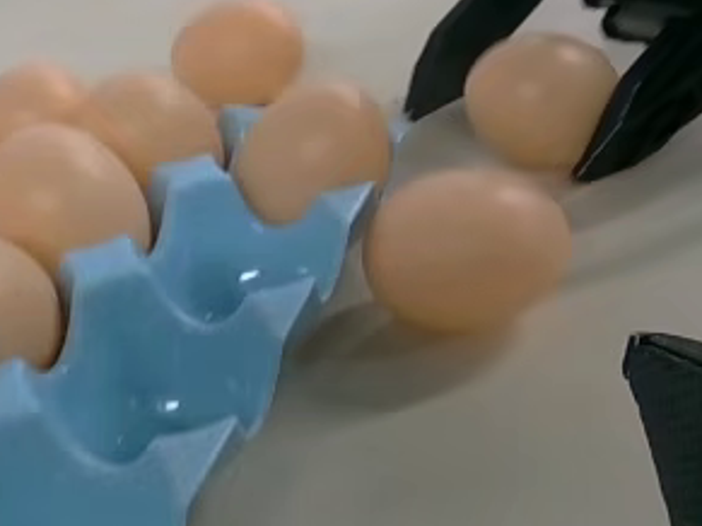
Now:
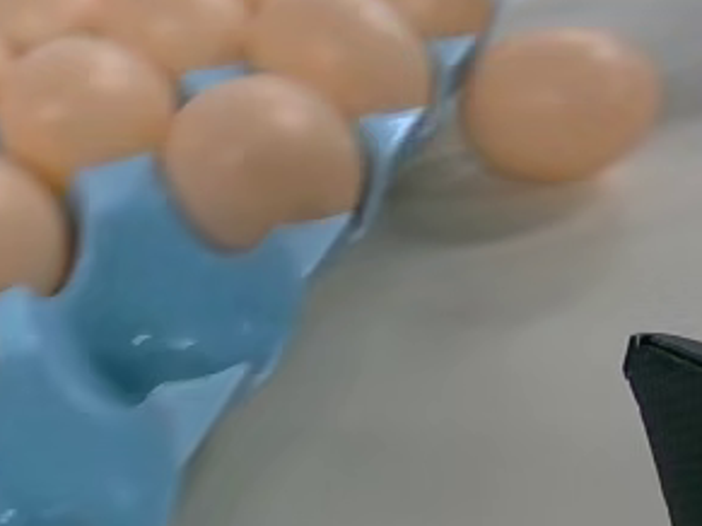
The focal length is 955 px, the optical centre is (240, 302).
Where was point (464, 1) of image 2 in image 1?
[362, 145]
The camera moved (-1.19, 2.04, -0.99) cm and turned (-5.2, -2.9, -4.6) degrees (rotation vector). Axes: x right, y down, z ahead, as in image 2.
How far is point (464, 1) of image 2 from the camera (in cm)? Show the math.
Same point in image 1: (362, 145)
Lens distortion: small
With the camera's turn undone = (362, 145) rotated by (5.2, 2.9, 4.6) degrees = (430, 65)
Disparity in y = 65 - 1 = 64 px
Pixels from centre = 65 - 302 = -237 px
Depth = (focal length · move down - pixels from centre · move ahead) / disparity = (955 · 2.04 - (-237) · (-0.99)) / 64 = (1948.2 - 234.63) / 64 = 1713.57 / 64 = 26.8 cm
